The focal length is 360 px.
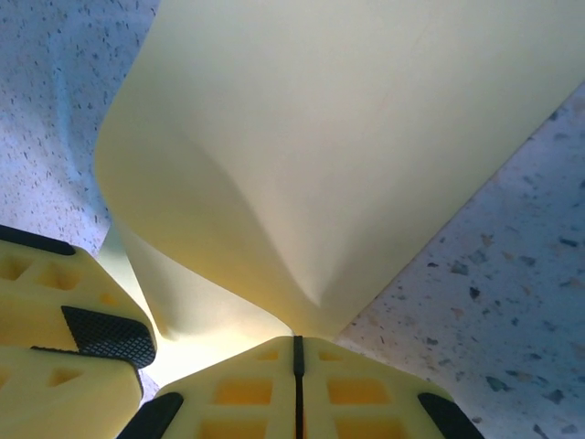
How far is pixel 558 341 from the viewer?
65 millimetres

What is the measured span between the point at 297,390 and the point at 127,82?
0.364ft

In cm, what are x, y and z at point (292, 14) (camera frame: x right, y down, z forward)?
(0.0, -4.5, 7.7)

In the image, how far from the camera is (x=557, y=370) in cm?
6.7

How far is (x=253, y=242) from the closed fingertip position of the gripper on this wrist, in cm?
3.4

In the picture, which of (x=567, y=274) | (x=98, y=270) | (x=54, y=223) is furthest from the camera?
(x=54, y=223)

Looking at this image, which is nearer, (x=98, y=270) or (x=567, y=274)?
(x=567, y=274)

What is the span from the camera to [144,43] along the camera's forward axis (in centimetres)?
10.9

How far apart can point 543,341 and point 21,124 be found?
0.783 ft

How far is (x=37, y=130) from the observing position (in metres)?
0.18

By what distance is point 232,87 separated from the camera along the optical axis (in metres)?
0.09

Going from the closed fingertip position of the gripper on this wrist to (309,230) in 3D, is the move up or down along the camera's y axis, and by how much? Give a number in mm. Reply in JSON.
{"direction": "up", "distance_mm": 33}

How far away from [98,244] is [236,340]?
3.90 inches

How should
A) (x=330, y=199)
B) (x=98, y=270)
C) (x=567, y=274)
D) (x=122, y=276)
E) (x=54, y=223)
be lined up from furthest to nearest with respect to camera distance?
(x=54, y=223), (x=122, y=276), (x=98, y=270), (x=330, y=199), (x=567, y=274)

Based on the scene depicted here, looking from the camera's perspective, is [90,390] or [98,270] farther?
[98,270]

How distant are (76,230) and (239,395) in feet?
0.51

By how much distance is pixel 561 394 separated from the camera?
0.222ft

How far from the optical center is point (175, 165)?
117 mm

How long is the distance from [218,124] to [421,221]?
6.1 cm

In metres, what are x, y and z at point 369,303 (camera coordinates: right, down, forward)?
(0.019, 0.020, 0.088)

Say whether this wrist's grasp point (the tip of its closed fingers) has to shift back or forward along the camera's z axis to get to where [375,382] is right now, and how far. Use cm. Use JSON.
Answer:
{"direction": "back", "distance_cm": 2.4}

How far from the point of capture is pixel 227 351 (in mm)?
125

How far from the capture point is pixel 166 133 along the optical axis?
0.380 ft

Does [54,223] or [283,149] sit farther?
[54,223]

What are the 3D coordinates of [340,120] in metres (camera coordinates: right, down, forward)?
(0.010, -0.022, 0.078)

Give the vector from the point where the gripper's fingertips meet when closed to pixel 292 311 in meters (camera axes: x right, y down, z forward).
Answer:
(-0.002, -0.009, 0.011)

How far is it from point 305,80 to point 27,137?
181 mm
